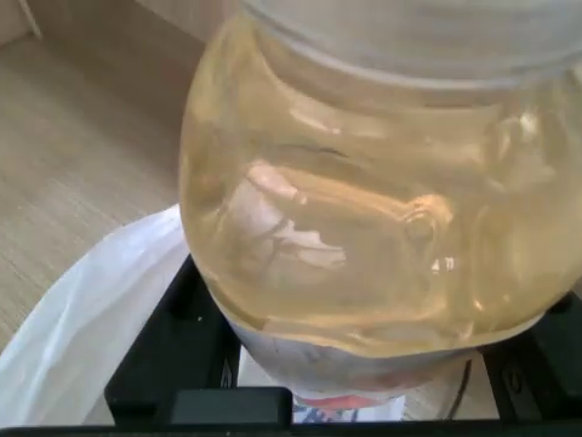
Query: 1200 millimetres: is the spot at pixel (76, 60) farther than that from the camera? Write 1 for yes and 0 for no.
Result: 0
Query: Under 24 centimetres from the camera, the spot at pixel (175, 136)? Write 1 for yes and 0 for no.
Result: 0
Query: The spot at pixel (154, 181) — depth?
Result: About 45.3 centimetres.
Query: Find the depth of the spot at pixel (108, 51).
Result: 54.0 centimetres or so.
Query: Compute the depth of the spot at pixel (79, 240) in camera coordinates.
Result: 40.5 centimetres.
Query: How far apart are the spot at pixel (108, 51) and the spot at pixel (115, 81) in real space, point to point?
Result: I get 5.4 centimetres.
